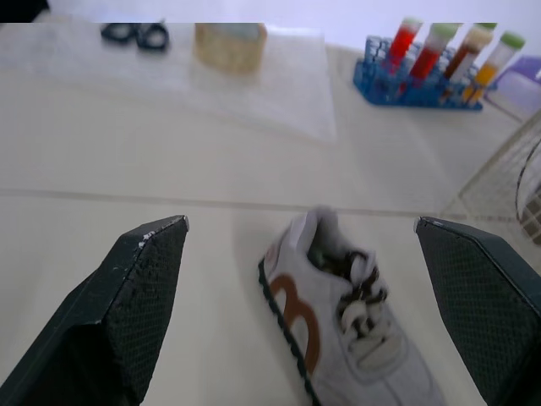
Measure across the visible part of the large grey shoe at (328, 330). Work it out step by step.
Actual size: about 7.3 cm
Edges: (291, 349), (385, 303)
Apparent size = sqrt((385 - 291)^2 + (349 - 303)^2) = 105 px
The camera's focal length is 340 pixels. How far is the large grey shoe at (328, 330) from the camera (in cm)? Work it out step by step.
Distance = focal length * actual size / apparent size = 340 * 7.3 / 105 = 23.6 cm
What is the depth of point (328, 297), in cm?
21.5
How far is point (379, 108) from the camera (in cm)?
54.6
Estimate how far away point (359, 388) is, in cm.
19.5
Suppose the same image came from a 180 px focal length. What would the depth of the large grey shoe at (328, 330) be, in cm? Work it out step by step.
Distance = focal length * actual size / apparent size = 180 * 7.3 / 105 = 12.5 cm
